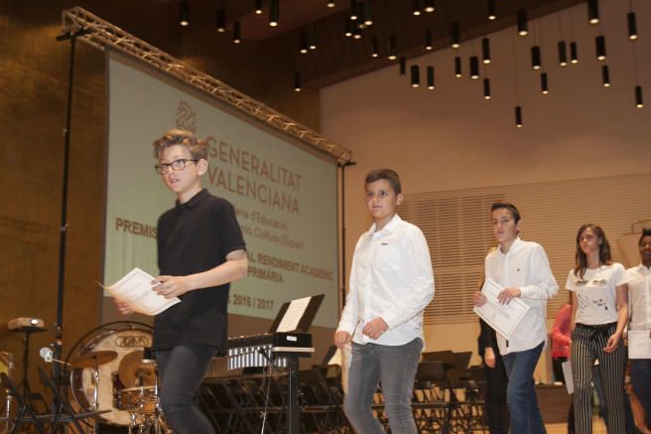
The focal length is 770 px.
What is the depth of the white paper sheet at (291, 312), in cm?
417.2
